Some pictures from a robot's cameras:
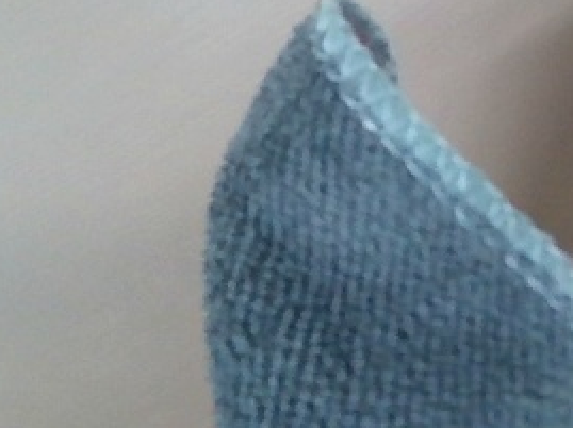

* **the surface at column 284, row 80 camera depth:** 10 centimetres.
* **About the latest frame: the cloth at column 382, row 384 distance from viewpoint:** 9 centimetres.
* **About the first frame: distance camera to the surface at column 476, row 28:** 18 centimetres.
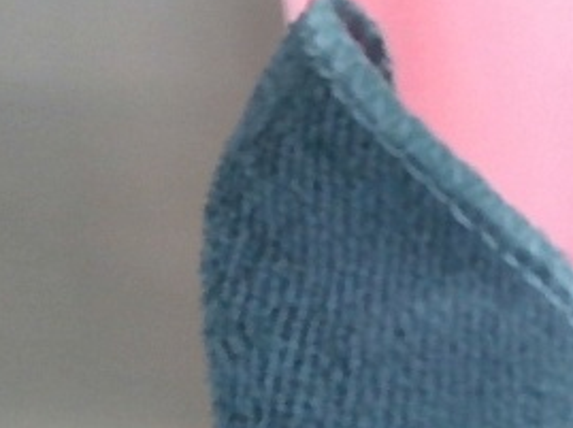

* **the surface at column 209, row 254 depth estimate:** 10 centimetres.
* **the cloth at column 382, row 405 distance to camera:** 9 centimetres.
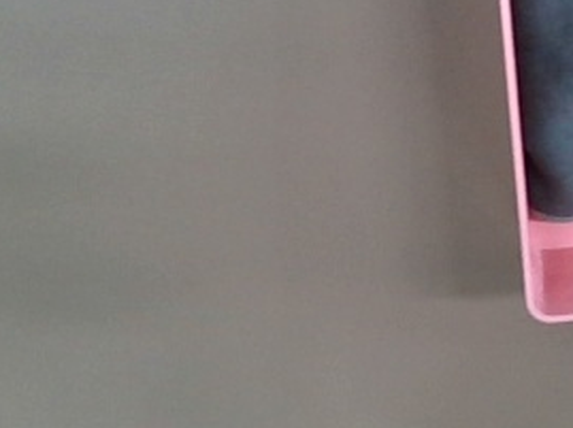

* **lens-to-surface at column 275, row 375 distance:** 64 centimetres.
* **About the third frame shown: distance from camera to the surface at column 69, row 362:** 67 centimetres.
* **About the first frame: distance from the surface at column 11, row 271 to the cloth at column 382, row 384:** 19 centimetres.
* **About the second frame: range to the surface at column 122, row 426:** 44 centimetres.
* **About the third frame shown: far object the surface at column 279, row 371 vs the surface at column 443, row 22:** The surface at column 279, row 371.
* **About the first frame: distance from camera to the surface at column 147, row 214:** 23 centimetres.
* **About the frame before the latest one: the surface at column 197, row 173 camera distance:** 39 centimetres.
